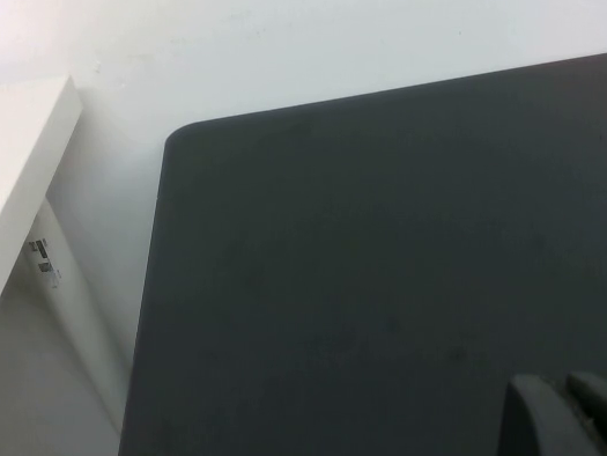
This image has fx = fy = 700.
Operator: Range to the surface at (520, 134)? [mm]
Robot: 563 mm
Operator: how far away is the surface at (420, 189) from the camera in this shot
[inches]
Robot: 20.7 in
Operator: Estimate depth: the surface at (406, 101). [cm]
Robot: 63.0 cm
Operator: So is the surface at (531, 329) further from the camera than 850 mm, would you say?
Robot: no
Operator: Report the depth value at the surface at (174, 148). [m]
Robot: 0.622 m
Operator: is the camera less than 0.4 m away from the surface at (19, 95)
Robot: no
